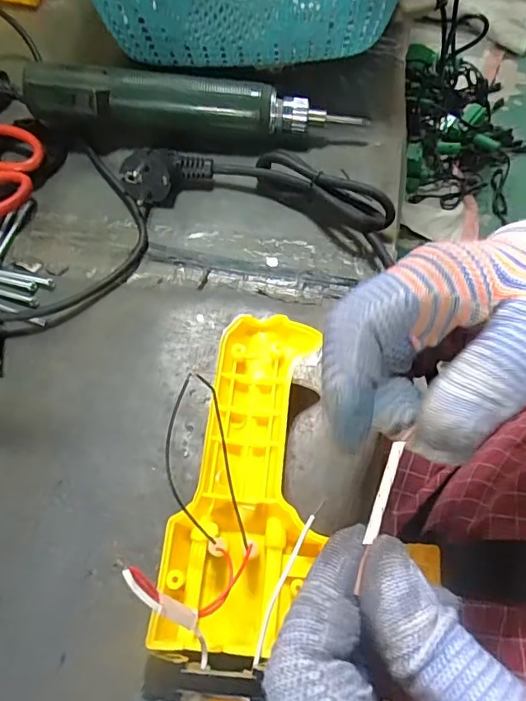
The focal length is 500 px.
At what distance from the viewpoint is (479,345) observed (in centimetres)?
16.5

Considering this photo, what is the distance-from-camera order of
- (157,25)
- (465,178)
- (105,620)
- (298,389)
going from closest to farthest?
(105,620)
(298,389)
(157,25)
(465,178)

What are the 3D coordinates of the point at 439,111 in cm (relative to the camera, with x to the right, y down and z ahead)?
(51.7, -70.2, 141.6)

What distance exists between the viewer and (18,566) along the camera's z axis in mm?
242

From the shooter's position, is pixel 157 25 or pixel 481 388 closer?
pixel 481 388

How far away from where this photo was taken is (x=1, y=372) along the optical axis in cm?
29.0

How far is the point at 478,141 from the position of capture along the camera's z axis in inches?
56.36

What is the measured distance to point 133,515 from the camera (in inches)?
9.94

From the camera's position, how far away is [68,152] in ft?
1.254

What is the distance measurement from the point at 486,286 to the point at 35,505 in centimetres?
23.1

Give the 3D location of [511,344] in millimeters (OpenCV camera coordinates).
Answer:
(81, -2, 159)

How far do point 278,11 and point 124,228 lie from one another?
204 millimetres

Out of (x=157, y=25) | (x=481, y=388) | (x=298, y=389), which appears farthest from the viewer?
(x=157, y=25)

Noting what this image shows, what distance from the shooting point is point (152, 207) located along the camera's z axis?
353 mm

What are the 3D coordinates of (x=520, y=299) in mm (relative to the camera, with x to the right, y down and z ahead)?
(88, -17, 167)

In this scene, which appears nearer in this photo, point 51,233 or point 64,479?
point 64,479

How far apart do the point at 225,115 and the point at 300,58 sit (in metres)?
0.108

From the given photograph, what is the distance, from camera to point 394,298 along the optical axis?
166mm

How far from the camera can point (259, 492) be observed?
0.233 meters

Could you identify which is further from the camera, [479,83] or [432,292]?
[479,83]

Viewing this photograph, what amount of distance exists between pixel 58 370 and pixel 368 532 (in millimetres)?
203

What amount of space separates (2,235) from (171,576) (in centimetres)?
25.0

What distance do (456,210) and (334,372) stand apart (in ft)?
4.461
